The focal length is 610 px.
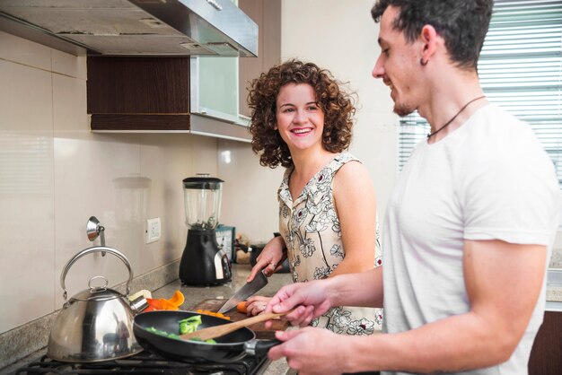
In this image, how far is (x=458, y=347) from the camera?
859 millimetres

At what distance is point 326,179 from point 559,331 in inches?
44.2

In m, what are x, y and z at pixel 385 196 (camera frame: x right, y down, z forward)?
(0.49, 0.04, 2.84)

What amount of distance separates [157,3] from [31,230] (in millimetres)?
686

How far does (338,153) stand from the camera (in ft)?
6.15

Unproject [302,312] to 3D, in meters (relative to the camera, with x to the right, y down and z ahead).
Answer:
(0.05, 0.26, 1.27)

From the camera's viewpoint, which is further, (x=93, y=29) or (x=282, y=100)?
(x=282, y=100)

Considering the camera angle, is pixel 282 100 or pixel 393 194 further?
pixel 282 100

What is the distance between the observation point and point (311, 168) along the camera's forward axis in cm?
183

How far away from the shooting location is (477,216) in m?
0.85

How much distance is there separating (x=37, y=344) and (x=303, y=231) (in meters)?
0.75

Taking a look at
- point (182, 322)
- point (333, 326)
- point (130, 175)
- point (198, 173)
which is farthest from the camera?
point (198, 173)

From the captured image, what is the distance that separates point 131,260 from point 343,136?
837mm

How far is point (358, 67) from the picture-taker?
9.25 ft

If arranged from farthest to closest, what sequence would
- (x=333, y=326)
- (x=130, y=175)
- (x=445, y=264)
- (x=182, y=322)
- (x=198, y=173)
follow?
1. (x=198, y=173)
2. (x=130, y=175)
3. (x=333, y=326)
4. (x=182, y=322)
5. (x=445, y=264)

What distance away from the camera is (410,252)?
0.98 metres

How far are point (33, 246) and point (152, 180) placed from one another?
0.78m

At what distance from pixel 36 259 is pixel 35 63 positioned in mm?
487

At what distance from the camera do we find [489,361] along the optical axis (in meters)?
0.87

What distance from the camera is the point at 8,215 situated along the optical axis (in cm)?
142

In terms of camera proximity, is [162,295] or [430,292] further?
[162,295]

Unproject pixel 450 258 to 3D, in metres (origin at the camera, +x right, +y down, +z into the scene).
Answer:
(0.26, 0.11, 0.92)

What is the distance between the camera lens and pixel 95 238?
1.80 m
